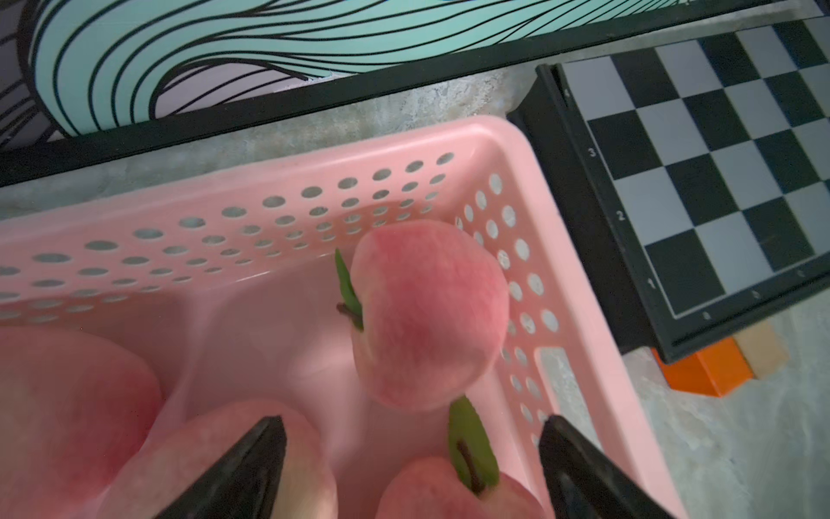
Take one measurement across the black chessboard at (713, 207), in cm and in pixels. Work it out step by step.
Real size ≈ 18.7 cm
Edges: (683, 41), (736, 329)
Size in pixels = √((736 − 683)² + (329 − 41)²) = 293 px
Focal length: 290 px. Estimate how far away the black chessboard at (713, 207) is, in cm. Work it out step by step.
Depth = focal length × real size / size in pixels = 290 × 18.7 / 293 = 18.5 cm
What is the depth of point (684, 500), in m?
0.179
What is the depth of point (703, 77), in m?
0.201
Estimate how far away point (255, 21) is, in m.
0.180
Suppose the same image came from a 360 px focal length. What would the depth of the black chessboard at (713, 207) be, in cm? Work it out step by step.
Depth = focal length × real size / size in pixels = 360 × 18.7 / 293 = 23.0 cm
